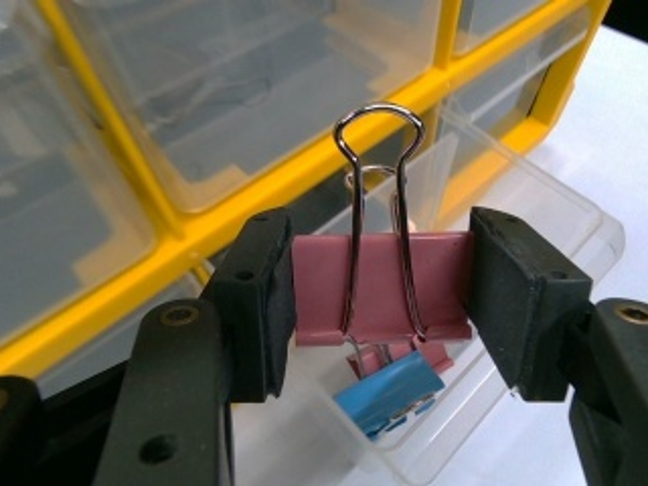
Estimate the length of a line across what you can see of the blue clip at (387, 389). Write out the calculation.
True span ≈ 2.1 cm
Edges: (377, 372), (404, 419)
Apparent span = √((404 − 377)² + (419 − 372)²) = 54 px
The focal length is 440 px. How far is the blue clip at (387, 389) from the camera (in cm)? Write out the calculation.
Depth = focal length × true span ÷ apparent span = 440 × 2.1 ÷ 54 = 17.1 cm
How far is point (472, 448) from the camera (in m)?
0.209
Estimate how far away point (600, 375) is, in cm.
6.7
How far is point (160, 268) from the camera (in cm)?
13.0
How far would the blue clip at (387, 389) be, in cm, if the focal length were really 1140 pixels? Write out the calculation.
Depth = focal length × true span ÷ apparent span = 1140 × 2.1 ÷ 54 = 44.3 cm
